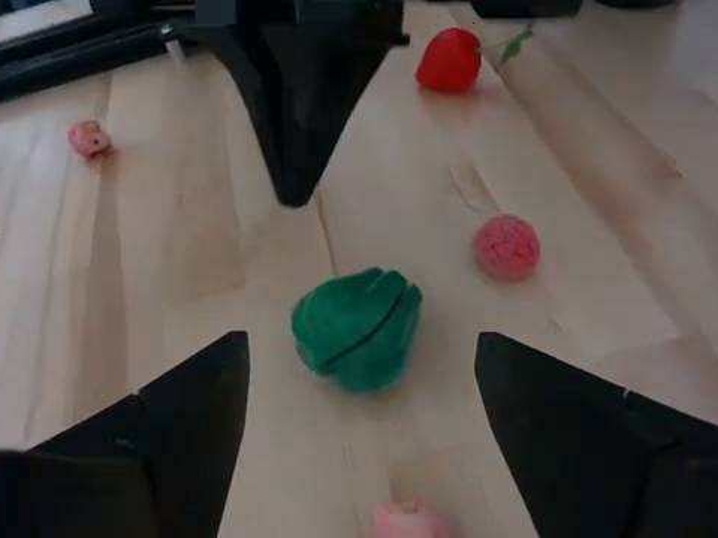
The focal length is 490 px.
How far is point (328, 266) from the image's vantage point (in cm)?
24.8

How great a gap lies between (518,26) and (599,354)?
26.5 centimetres

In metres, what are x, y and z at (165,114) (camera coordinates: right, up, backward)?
(-0.147, 0.117, -0.356)

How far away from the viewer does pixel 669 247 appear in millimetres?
232

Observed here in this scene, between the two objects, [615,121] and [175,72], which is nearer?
[615,121]

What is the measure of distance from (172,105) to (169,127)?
30 millimetres

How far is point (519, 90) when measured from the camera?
0.316 m

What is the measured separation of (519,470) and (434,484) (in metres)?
0.102

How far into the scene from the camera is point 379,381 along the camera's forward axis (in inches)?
7.54

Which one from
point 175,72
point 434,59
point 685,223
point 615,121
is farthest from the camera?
point 175,72

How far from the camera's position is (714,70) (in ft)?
0.992

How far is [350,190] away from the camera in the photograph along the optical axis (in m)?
0.279

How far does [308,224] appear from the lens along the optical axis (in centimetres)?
26.7

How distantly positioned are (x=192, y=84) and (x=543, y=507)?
384 millimetres

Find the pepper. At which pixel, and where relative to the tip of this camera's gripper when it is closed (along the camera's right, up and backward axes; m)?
(358, 329), offset (-0.002, -0.003, -0.075)

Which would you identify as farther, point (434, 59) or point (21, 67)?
point (21, 67)

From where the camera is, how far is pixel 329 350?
18.5cm

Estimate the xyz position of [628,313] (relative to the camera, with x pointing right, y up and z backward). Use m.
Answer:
(0.114, -0.019, -0.215)
